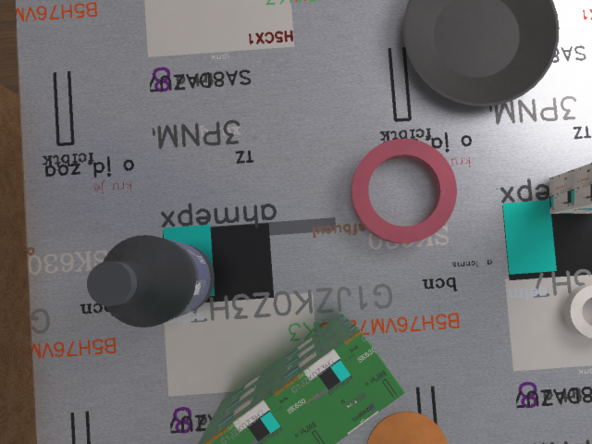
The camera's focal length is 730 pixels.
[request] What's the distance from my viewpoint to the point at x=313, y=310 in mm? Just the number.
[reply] 788
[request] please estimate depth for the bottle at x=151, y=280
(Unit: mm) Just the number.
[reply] 553
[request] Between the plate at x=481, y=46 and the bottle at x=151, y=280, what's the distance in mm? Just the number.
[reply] 465
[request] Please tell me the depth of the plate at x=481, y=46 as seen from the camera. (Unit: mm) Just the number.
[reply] 804
